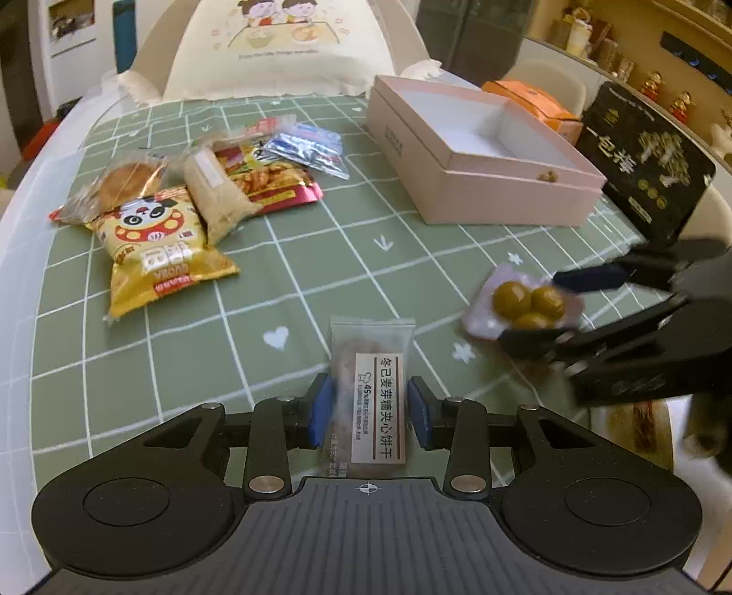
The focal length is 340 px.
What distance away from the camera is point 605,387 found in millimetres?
108

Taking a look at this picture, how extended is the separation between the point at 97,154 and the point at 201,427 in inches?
15.82

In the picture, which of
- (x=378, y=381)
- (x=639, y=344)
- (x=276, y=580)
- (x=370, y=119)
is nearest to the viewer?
(x=276, y=580)

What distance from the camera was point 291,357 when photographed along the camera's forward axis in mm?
175

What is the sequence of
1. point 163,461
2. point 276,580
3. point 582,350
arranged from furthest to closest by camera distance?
point 582,350 → point 163,461 → point 276,580

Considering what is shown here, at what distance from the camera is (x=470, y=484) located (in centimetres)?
6.1

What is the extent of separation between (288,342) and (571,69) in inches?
58.35

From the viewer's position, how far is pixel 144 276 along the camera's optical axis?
0.158 meters

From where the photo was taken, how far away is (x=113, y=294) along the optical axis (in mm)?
150

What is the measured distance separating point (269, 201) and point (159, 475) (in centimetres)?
22.0

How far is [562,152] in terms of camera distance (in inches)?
12.45

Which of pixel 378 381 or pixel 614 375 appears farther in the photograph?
pixel 378 381

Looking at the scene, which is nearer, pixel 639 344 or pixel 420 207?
pixel 639 344

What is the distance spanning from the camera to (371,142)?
343mm

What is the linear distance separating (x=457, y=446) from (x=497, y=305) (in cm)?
15.3

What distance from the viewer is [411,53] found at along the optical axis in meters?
0.644

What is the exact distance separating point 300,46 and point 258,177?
1.026ft

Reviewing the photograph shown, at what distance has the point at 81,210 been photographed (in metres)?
0.200

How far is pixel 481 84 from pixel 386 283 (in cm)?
171.5

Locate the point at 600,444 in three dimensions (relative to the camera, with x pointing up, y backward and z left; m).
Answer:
(-0.035, -0.063, -0.057)

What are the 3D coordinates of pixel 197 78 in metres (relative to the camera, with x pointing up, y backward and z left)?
(0.327, -0.377, 0.248)

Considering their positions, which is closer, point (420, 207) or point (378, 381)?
point (378, 381)

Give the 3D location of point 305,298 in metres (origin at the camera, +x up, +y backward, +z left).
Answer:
(0.002, -0.200, 0.036)
